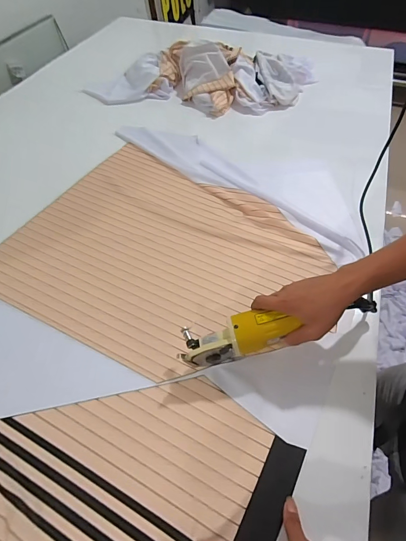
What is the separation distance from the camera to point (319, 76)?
1.100 meters

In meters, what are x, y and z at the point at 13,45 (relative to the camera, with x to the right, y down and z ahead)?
(-0.761, -0.923, 1.416)

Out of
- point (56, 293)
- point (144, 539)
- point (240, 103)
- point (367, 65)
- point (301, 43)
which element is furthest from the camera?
point (301, 43)

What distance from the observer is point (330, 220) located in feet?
2.304

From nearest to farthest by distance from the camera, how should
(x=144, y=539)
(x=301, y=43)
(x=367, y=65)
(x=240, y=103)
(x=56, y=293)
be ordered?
(x=144, y=539) → (x=56, y=293) → (x=240, y=103) → (x=367, y=65) → (x=301, y=43)

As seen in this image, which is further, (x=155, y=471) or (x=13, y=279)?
(x=13, y=279)

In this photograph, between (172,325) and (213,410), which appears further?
(172,325)

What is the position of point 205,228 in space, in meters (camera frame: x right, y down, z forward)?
(0.009, -0.096, 0.732)

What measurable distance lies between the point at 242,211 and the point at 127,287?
299 millimetres

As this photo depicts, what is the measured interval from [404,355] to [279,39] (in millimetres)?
1486

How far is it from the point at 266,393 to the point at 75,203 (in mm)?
607

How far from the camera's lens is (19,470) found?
0.515 metres

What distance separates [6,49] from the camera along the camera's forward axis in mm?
1411

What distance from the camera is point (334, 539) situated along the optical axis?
0.412 m

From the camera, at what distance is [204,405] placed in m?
0.524

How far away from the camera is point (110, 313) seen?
0.646m

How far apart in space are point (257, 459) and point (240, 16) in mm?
1850

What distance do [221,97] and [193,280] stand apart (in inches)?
25.55

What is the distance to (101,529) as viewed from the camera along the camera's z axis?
462 mm

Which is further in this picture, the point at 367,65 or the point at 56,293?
the point at 367,65

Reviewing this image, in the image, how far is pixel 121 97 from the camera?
1096 mm

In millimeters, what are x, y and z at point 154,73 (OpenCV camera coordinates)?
(-155, -657, 1090)

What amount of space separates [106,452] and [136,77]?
109.5 centimetres
